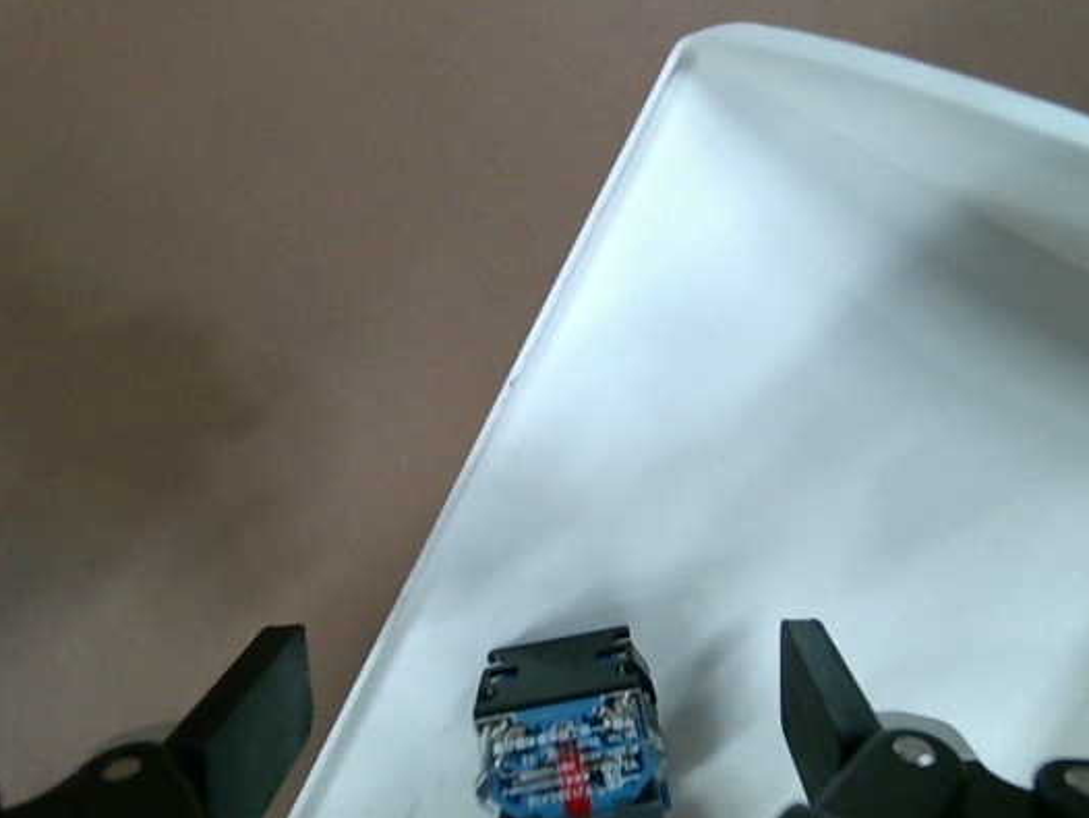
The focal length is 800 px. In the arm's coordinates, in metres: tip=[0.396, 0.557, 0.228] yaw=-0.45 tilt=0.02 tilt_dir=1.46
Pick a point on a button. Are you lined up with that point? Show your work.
Button: at (566, 738)
Spot straight below the gripper: (553, 565)
Gap right in the image ≈ 0.004 m
Gap up in the image ≈ -0.026 m
Image right, in the arm's axes = (cos(yaw), sin(yaw)) = (cos(-0.45), sin(-0.45)) = (0.900, -0.435)
Image up, in the arm's axes = (-sin(yaw), cos(yaw)) = (0.435, 0.900)
Move = gap right × image right + gap up × image up = 0.004 × (0.900, -0.435) + (-0.026) × (0.435, 0.900) = (-0.008, -0.025) m
Target = tip + move = (0.396, 0.557) + (-0.008, -0.025) = (0.388, 0.532) m
Distance to move = √((-0.008)² + (-0.025)²) = 0.026 m
Lined up (within 0.02 m)? 0.026 ≥ 0.02, so no
